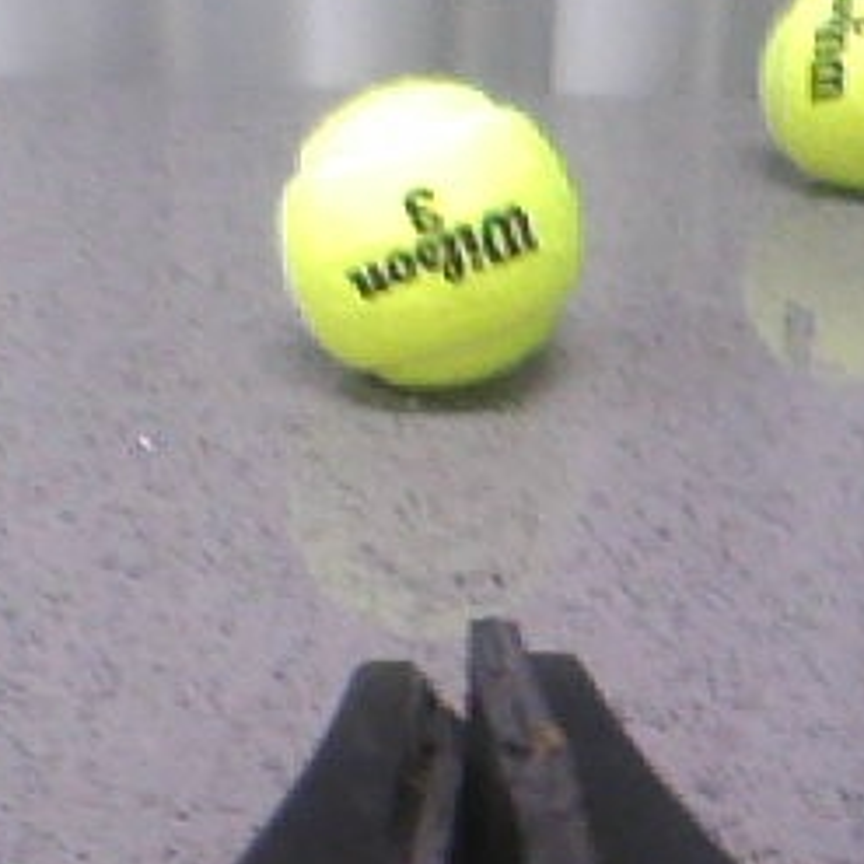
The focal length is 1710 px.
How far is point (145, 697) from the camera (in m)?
0.279
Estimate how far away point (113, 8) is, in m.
0.661
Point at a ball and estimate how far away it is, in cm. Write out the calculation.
Position in the image: (428, 222)
Edges: (432, 78), (432, 386)
Size in pixels = 386 - 78 = 308 px
Physical size ≈ 6.8 cm
Depth = focal length * physical size / size in pixels = 1710 * 6.8 / 308 = 37.8 cm
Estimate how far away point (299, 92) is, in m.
0.656
